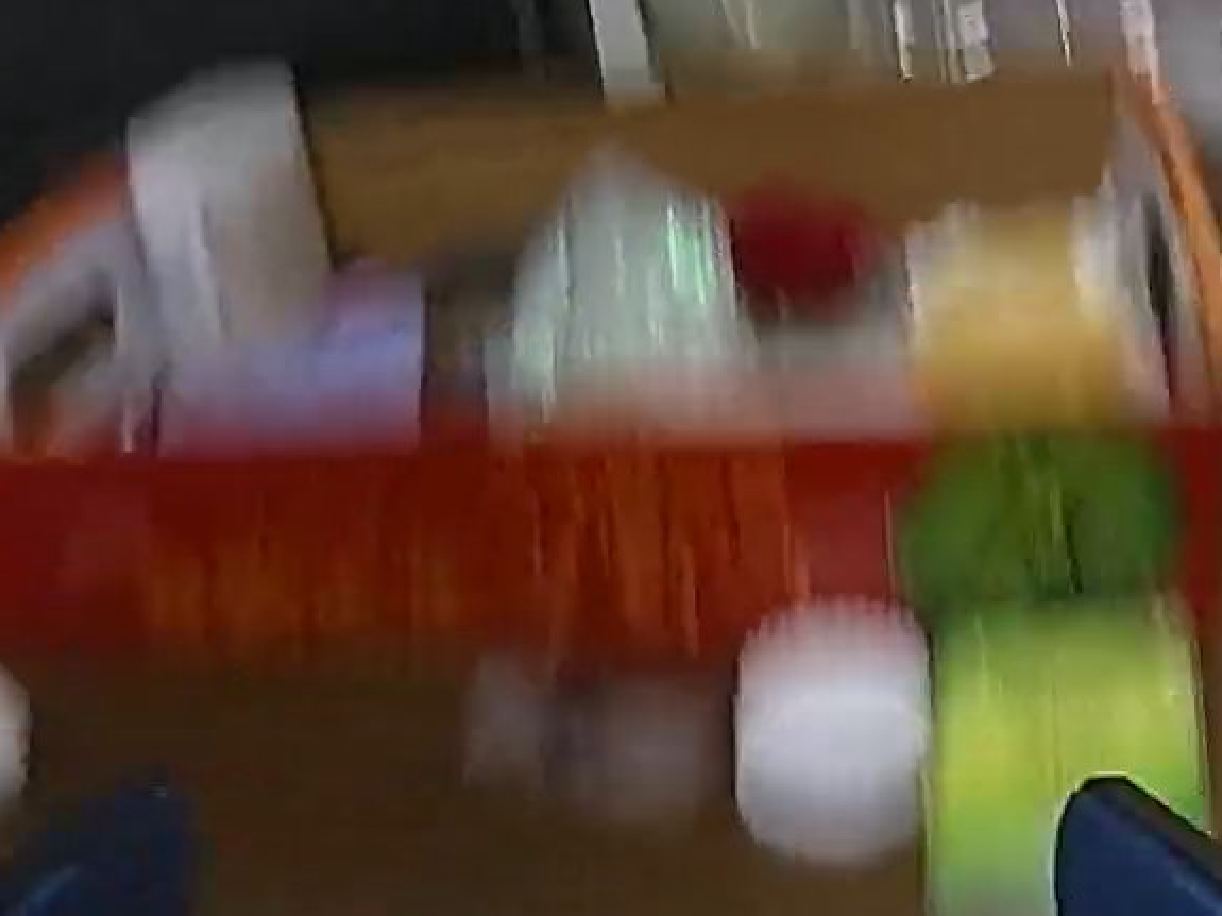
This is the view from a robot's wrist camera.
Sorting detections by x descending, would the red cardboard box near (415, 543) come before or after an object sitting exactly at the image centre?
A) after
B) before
A
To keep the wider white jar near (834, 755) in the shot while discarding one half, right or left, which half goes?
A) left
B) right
A
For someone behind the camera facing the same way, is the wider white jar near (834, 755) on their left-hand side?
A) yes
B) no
B
